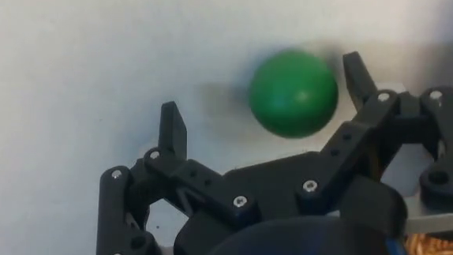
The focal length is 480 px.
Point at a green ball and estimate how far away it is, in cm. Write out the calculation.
Pixel: (293, 86)
Edge pixels: (293, 50), (293, 136)
Size in pixels = 136 - 50 = 86 px
Real size ≈ 4.1 cm
Distance from the camera = focal length × real size / size in pixels = 480 × 4.1 / 86 = 22.9 cm
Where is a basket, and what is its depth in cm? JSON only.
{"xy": [431, 253], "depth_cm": 31.4}
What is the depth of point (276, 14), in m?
0.237
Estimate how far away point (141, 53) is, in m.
0.256
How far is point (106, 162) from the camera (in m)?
0.308
